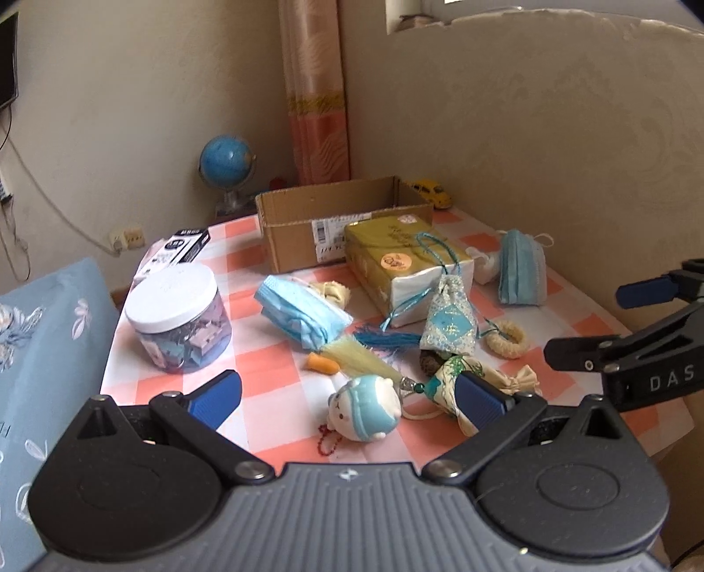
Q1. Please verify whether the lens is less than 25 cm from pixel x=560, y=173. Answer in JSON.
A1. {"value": false}

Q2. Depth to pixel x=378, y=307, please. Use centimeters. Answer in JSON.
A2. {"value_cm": 33.6}

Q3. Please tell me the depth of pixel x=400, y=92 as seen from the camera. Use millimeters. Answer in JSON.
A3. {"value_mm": 628}

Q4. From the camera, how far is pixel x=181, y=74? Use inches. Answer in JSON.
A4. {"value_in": 37.1}

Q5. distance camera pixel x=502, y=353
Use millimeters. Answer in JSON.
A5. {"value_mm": 274}

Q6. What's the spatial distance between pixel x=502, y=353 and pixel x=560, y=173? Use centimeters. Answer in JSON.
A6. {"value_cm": 26.3}

